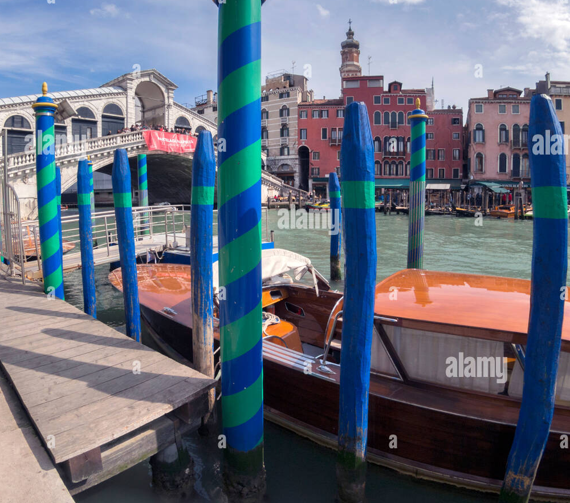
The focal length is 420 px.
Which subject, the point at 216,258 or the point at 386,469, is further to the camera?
the point at 216,258

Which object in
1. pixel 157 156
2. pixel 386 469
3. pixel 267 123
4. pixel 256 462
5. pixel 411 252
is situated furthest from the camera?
pixel 267 123

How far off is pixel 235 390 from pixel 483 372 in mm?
1859

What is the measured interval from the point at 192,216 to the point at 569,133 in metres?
41.4

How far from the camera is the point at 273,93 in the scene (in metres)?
43.7

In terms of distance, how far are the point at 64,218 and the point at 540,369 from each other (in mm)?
8004

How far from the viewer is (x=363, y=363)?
276cm

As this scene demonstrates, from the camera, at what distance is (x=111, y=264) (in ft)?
39.7

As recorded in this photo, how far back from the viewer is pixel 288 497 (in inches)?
134

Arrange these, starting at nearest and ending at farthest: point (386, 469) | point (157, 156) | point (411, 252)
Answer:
point (386, 469)
point (411, 252)
point (157, 156)

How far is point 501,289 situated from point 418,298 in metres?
0.80

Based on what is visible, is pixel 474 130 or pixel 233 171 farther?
pixel 474 130

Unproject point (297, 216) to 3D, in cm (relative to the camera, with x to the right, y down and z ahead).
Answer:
(96, -266, 3186)

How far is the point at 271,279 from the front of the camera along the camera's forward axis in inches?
253

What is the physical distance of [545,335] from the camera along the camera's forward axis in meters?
2.32

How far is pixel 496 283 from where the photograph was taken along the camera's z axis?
13.1ft

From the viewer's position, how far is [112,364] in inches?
140

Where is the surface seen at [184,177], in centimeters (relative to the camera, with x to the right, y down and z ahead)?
(-883, -658, 3776)

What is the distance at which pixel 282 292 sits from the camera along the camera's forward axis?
239 inches

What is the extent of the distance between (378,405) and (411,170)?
3718mm

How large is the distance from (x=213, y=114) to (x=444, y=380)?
53262 millimetres

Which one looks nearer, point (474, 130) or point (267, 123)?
point (474, 130)

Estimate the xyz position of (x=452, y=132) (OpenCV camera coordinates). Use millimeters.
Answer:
(15565, -11054, 38291)
